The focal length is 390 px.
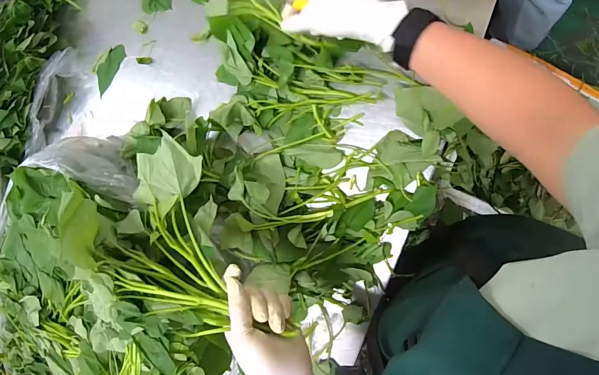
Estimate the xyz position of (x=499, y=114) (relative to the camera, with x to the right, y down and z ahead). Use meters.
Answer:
(0.168, -0.066, 0.293)

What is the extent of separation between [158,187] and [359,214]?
24.0cm

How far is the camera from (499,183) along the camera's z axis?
938 mm

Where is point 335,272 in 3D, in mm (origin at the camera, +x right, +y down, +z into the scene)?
(46, 110, 492)

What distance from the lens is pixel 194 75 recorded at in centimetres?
57.2

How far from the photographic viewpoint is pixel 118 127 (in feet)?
2.062

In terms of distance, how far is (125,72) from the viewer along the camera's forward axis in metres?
0.615

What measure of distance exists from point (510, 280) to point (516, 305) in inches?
0.88

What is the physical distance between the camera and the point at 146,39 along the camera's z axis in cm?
59.5

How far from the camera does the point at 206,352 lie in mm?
445

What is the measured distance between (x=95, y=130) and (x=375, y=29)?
553 mm

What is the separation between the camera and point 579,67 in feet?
3.456

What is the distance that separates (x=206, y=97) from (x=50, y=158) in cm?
25.0

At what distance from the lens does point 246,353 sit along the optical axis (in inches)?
13.05

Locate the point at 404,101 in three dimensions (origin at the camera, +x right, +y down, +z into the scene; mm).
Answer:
(125, -105, 447)

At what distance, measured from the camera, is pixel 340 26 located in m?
0.368
